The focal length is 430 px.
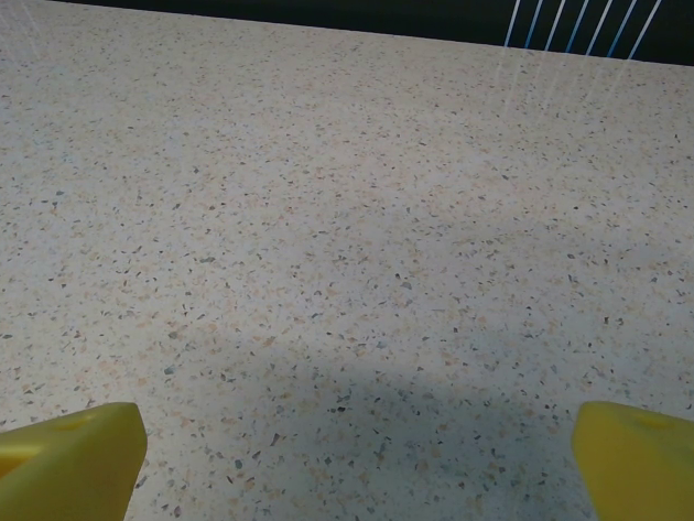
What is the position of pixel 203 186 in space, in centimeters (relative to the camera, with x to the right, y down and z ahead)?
(-8.5, -4.4, 25.7)

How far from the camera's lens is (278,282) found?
21.3 centimetres

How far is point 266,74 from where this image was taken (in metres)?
0.34

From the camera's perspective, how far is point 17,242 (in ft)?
0.75

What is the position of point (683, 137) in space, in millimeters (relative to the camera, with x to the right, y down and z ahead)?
(235, -86, 297)

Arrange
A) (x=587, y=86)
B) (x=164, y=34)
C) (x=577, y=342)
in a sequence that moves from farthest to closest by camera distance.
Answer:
(x=164, y=34), (x=587, y=86), (x=577, y=342)

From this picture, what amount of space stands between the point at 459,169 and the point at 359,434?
0.18 m

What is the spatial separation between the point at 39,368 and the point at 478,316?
0.639 ft

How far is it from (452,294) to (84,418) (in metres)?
0.16

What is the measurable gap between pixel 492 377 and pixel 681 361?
8.6 cm

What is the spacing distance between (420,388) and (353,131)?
185 millimetres

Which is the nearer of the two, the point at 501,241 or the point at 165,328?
the point at 165,328

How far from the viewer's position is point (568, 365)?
18.6 centimetres

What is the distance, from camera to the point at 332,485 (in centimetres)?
15.5

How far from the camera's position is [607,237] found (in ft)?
0.77

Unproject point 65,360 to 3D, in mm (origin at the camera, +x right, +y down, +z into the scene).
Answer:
(-121, 43, 185)

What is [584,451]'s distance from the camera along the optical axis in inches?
3.53

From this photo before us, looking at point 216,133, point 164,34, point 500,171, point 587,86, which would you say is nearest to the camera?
point 500,171

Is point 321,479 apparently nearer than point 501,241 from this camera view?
Yes

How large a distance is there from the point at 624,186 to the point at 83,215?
0.32 metres

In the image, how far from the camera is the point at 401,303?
20.6 cm

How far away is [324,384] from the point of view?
0.589ft

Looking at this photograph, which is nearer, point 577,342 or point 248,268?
point 577,342
